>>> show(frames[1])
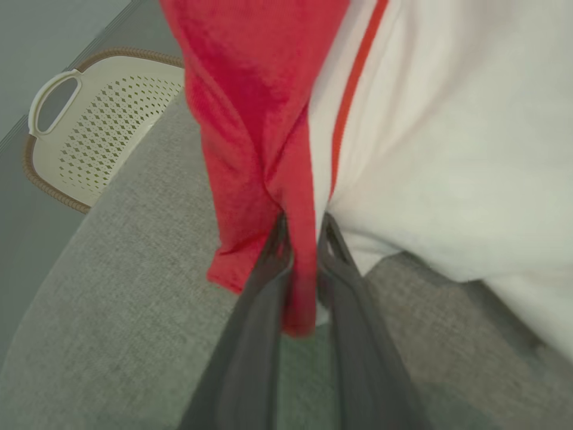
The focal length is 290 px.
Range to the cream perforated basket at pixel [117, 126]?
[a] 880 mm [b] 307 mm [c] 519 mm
[c] 519 mm
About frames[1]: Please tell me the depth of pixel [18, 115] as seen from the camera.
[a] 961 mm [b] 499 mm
[b] 499 mm
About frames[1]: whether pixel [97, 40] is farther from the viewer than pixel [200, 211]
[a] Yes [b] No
[a] Yes
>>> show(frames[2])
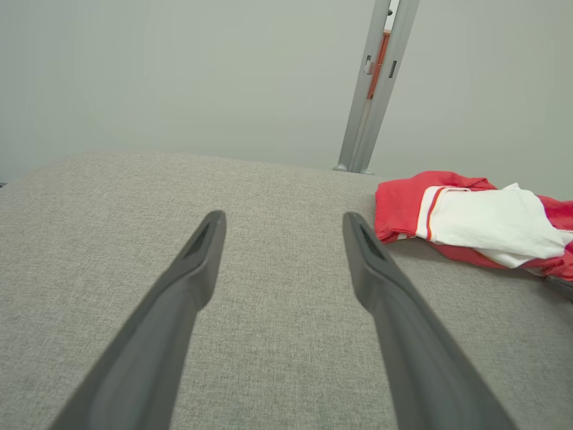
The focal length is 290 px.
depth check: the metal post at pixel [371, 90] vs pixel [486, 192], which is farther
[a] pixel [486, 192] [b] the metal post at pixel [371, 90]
[b] the metal post at pixel [371, 90]
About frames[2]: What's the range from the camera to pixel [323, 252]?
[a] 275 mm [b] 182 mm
[a] 275 mm
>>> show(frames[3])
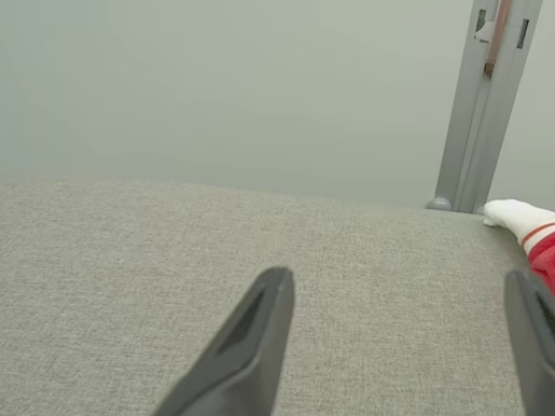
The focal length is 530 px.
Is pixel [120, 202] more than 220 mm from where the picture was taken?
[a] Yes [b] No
[a] Yes
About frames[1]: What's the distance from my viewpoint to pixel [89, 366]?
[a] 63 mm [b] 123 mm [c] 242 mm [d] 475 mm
[b] 123 mm
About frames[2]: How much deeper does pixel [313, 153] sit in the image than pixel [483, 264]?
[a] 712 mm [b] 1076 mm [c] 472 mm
[c] 472 mm
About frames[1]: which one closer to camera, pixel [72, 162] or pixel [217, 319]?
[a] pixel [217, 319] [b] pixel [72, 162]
[a] pixel [217, 319]
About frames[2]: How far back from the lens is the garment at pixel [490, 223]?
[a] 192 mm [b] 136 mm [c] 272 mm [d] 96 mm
[c] 272 mm
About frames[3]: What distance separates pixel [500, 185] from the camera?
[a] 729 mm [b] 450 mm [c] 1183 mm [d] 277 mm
[a] 729 mm
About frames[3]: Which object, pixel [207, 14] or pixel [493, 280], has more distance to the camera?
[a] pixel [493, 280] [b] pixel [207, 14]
[b] pixel [207, 14]
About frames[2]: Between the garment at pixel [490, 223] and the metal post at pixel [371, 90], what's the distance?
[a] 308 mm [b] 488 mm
[b] 488 mm
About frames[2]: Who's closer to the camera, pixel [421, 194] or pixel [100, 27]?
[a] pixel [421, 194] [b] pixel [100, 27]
[a] pixel [421, 194]
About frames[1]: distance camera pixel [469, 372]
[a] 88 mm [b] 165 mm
[a] 88 mm
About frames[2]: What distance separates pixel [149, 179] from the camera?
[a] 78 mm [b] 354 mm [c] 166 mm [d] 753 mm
[b] 354 mm
